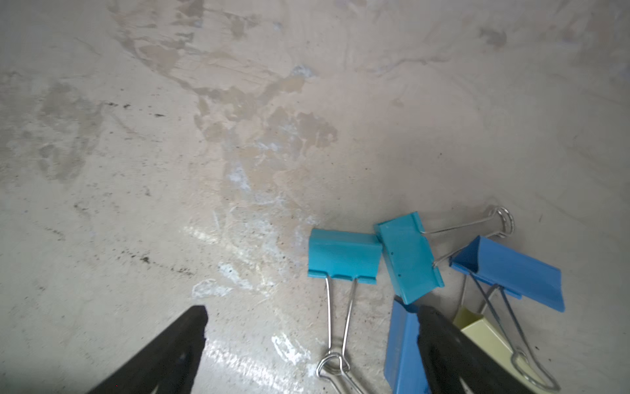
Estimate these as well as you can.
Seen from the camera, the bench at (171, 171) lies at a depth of 19 centimeters.
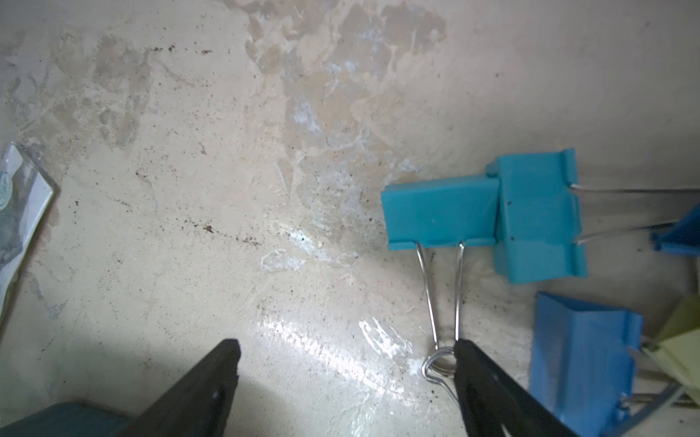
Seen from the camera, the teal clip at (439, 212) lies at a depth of 11 centimeters.
